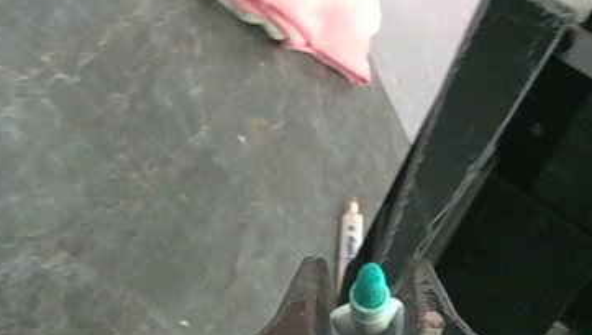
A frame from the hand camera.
The distance between the lens and point (x=5, y=242) is 23.3 cm.
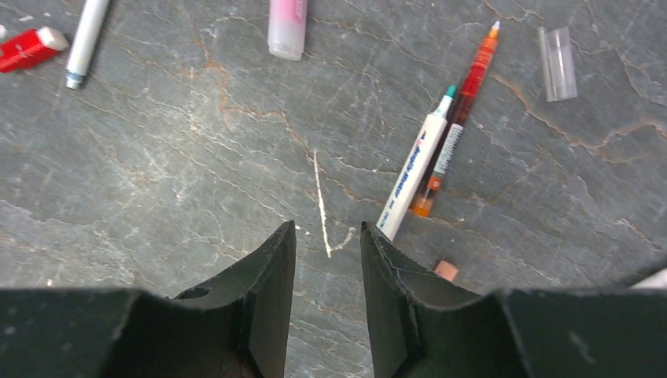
The distance between the lens and point (x=521, y=309) is 3.3 cm.
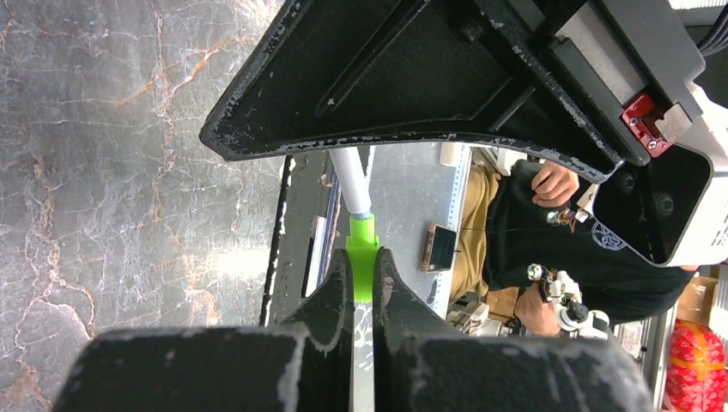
The distance between the lens and point (x=588, y=59) is 8.7 cm.
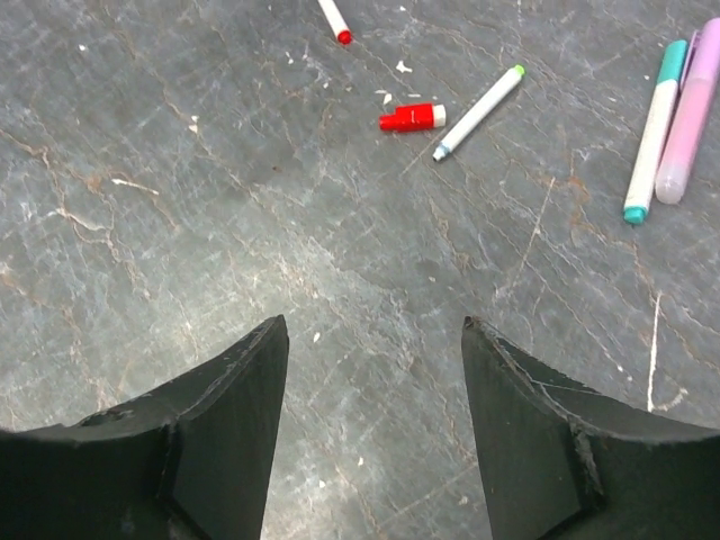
The distance between the lens and point (x=488, y=299) is 27.7 cm.
